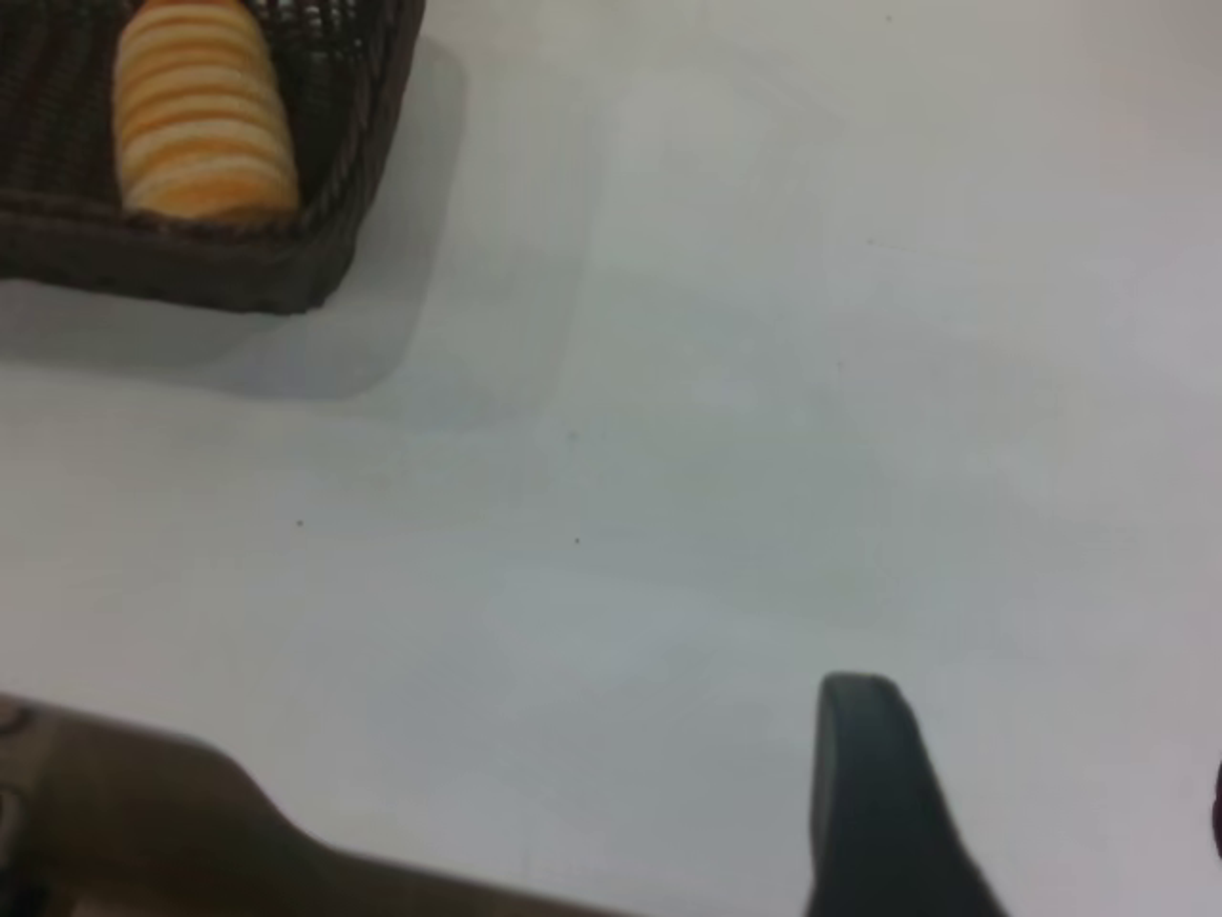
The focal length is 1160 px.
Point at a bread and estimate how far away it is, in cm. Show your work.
Pixel: (201, 128)
Edges: (115, 118), (281, 104)
Size in pixels = sqrt((281 - 115)**2 + (118 - 104)**2) = 167 px
Physical size ~ 6.3 cm
Depth = focal length * physical size / size in pixels = 1160 * 6.3 / 167 = 43.8 cm
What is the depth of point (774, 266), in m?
0.50
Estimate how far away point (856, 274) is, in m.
0.50
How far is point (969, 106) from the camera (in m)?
0.55
